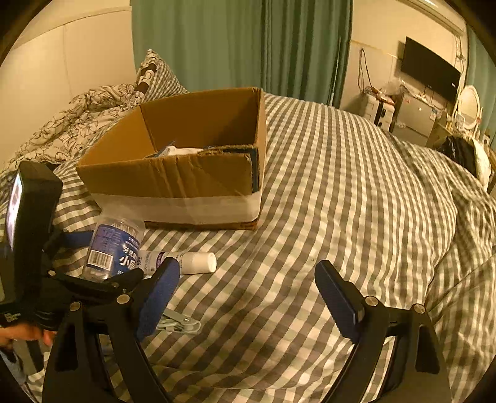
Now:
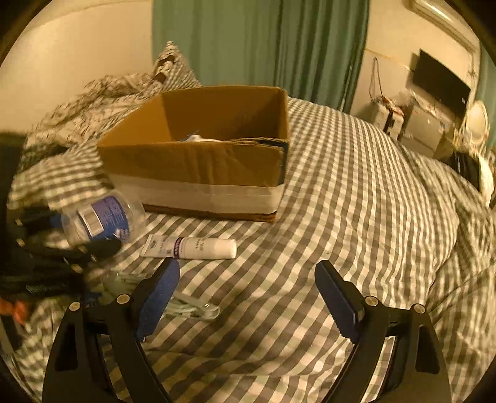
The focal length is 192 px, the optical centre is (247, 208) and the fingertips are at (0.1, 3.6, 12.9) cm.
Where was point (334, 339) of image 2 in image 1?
[320, 351]
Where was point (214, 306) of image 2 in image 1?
[194, 320]
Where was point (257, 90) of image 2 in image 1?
[234, 92]
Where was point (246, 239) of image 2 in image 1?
[228, 249]
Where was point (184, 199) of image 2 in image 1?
[162, 213]
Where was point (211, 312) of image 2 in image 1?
[192, 326]
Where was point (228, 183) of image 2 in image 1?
[200, 194]
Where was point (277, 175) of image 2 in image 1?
[249, 183]
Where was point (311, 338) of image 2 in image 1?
[294, 351]
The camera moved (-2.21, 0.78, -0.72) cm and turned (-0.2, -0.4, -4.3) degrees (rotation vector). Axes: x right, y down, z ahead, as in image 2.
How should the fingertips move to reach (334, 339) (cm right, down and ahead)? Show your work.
Match in image 1: (320, 351)
Lens distortion: too large to triangulate
Depth by eye ~ 12.0 cm
Right of the camera ~ 7.2 cm
Down from the camera ~ 10.9 cm
From the fingertips = (right, down, depth) - fingertips = (7.2, 10.9, 12.0) - (0.1, 3.6, 12.9) = (7.1, 7.3, -0.9) cm
Would closing now pinch that exact spot? no
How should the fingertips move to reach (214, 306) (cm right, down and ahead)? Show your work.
Match in image 1: (194, 320)
Lens distortion: too large to triangulate
Depth by eye ~ 14.3 cm
Right of the camera ~ -2.7 cm
Down from the camera ~ 8.1 cm
From the fingertips = (right, down, depth) - fingertips = (-2.7, 8.1, 14.3) - (0.1, 3.6, 12.9) = (-2.8, 4.5, 1.4) cm
Would closing now pinch that exact spot? no
